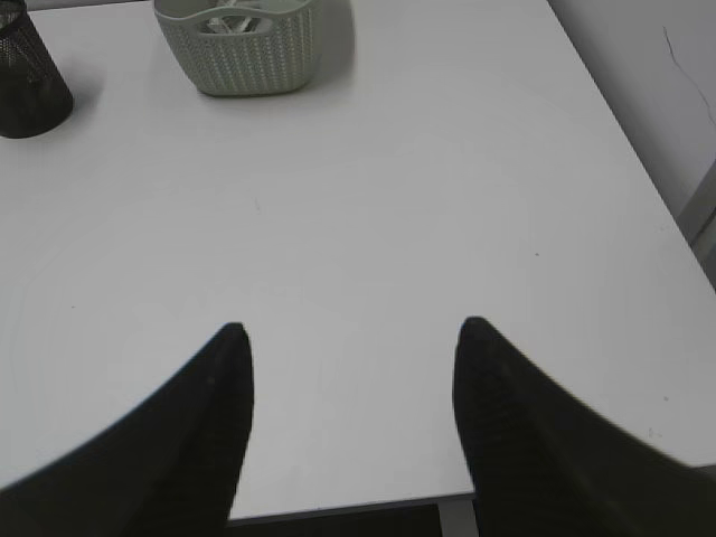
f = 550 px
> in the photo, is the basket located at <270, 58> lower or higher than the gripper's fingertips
The basket located at <270, 58> is higher in the photo.
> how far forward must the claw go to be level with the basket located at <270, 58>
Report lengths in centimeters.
About 41.9 centimeters, forward only.
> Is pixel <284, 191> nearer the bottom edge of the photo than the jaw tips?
No.
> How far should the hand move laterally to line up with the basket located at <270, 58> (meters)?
About 0.068 meters left, I think.
